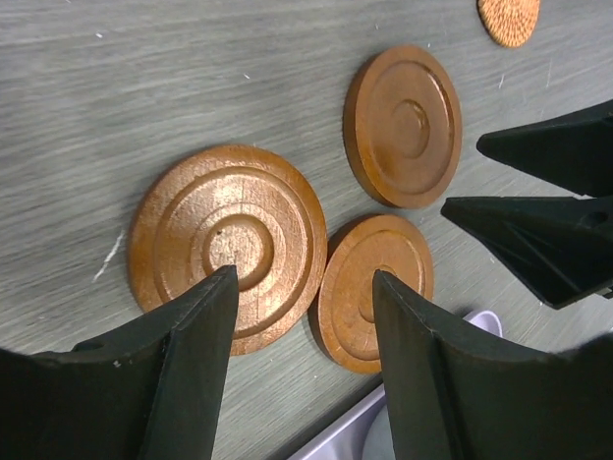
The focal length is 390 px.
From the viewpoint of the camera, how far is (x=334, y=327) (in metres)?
0.242

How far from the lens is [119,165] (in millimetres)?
173

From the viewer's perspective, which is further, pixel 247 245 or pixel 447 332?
pixel 247 245

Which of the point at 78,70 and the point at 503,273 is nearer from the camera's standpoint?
the point at 78,70

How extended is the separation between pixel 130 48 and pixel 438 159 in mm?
214

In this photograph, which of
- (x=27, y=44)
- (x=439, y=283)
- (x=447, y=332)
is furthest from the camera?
(x=439, y=283)

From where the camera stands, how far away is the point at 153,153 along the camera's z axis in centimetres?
18.1

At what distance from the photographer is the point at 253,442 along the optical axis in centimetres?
22.7

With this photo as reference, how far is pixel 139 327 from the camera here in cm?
8.6

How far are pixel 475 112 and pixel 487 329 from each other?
0.635ft

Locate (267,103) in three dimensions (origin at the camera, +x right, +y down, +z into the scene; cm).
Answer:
(-2.1, -6.9, 21.1)

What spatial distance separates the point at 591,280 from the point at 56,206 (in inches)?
9.52

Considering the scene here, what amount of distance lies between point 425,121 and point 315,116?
3.70 inches

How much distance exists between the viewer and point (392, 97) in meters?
0.253

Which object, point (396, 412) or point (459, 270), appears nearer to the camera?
point (396, 412)

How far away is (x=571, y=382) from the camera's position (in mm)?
41

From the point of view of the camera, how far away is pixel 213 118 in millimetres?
195

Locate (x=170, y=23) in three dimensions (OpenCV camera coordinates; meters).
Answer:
(-0.064, -0.097, 0.179)

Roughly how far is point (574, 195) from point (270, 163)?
40.6 centimetres

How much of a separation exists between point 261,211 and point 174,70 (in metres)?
0.080

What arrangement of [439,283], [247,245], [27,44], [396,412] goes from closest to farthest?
[396,412] < [27,44] < [247,245] < [439,283]

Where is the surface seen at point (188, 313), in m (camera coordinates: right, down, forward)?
(-0.029, 0.021, 0.095)

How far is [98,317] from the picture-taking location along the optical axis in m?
0.173
